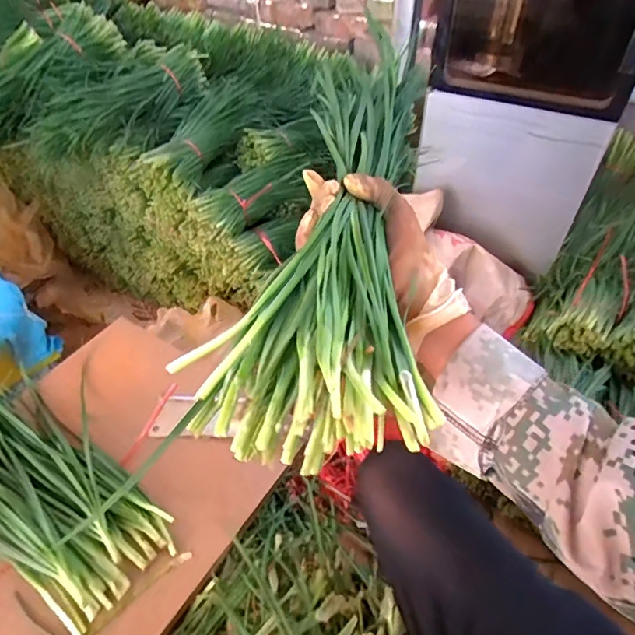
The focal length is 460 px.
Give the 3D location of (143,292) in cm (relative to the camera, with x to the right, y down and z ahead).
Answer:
(-48.2, -6.8, 128.7)

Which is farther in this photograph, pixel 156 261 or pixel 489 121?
pixel 156 261

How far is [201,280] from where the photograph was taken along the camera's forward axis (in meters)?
1.096

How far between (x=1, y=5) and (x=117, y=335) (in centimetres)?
118.1

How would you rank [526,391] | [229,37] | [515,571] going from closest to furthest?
[526,391], [515,571], [229,37]

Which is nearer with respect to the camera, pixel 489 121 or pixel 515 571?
pixel 515 571

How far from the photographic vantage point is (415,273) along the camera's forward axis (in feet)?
1.263

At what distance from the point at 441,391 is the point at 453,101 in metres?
0.731

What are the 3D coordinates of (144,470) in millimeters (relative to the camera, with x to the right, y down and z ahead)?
(-227, 201, 610)

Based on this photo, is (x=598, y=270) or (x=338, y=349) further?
(x=598, y=270)

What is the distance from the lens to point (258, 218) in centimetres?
109.3

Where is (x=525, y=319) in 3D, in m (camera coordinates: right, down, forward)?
(0.465, 0.004, 1.037)

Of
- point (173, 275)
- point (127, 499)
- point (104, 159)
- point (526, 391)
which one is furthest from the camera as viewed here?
point (173, 275)

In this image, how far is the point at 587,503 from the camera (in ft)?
1.033

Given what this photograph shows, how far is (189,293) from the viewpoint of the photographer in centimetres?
113.6

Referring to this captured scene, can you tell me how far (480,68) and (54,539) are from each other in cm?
168.1

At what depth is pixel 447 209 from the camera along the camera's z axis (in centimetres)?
109.9

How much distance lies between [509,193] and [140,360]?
83.0cm

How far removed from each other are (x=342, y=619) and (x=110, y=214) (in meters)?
1.024

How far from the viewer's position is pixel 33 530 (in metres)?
0.548

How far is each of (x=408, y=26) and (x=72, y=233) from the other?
99.4 centimetres

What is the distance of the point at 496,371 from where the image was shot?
1.176ft

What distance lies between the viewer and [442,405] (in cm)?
38.9
